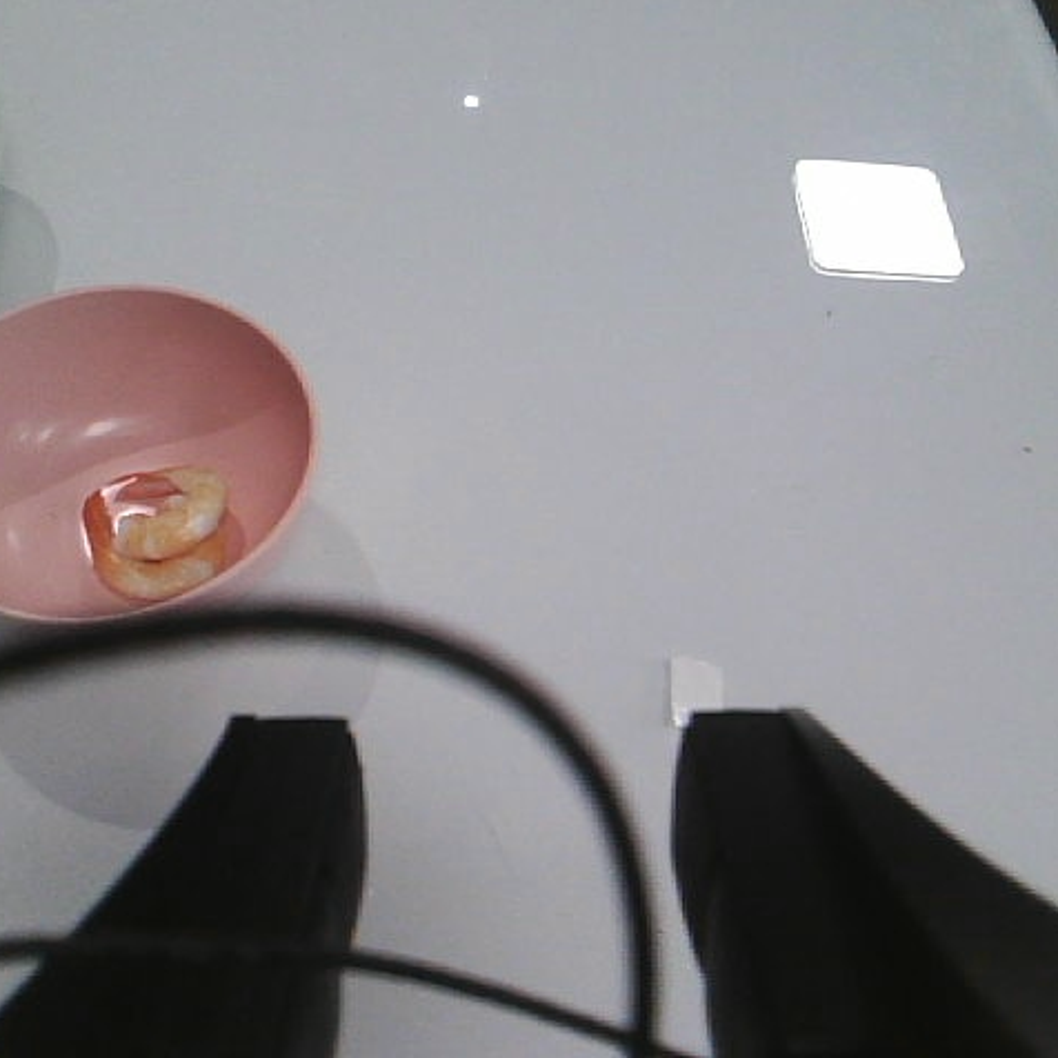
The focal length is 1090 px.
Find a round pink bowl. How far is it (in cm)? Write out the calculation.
Position in the image: (94, 385)
Opposite edges: (68, 294), (128, 613)
Span in pixels = √((128 - 68)² + (613 - 294)²) = 325 px
Actual span ≈ 11.4 cm
Depth = focal length · actual span / span in pixels = 1090 · 11.4 / 325 = 38.2 cm
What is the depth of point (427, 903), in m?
0.344
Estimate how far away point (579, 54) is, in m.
0.589
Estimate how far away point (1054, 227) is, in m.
0.544
